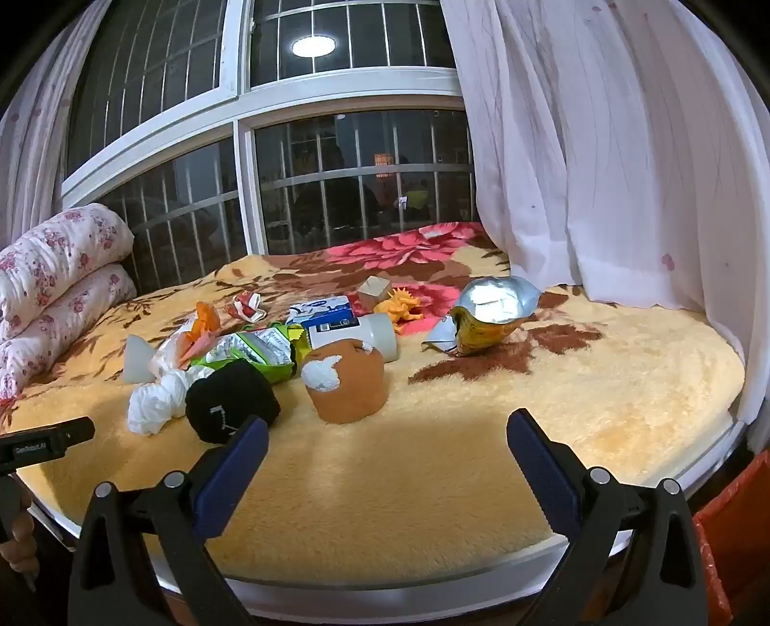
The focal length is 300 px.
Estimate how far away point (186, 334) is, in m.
0.268
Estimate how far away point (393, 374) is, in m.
0.242
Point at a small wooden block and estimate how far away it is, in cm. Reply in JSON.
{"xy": [375, 290], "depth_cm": 39.2}
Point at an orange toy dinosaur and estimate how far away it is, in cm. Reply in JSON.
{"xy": [397, 307], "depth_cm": 35.6}
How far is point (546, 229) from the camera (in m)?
0.423
